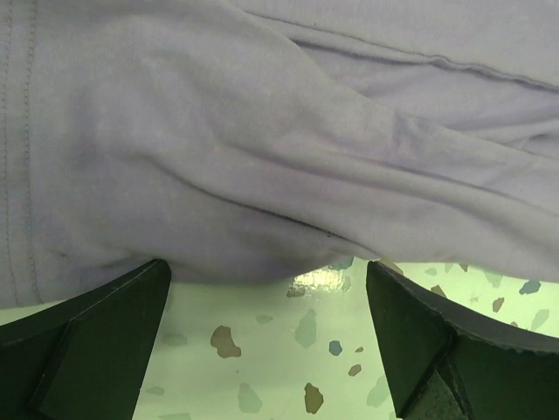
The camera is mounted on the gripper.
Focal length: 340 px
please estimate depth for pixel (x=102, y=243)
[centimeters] 14.2 cm
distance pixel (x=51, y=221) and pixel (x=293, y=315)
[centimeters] 11.6 cm
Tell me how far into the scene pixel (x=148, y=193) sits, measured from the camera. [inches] 5.7 in
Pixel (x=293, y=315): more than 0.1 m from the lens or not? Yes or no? Yes
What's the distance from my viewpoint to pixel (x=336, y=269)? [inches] 7.1 in
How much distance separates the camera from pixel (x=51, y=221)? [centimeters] 13.5 cm
